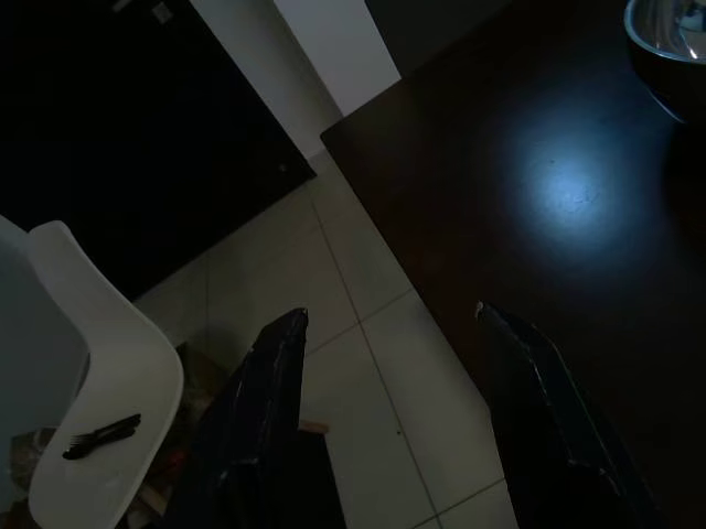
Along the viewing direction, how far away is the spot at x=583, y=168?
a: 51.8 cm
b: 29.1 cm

b

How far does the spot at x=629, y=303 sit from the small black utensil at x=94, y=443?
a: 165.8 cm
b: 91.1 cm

b

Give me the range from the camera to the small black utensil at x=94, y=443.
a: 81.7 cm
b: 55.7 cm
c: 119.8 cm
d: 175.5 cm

a

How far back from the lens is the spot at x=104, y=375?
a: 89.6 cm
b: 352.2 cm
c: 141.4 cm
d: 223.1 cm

a

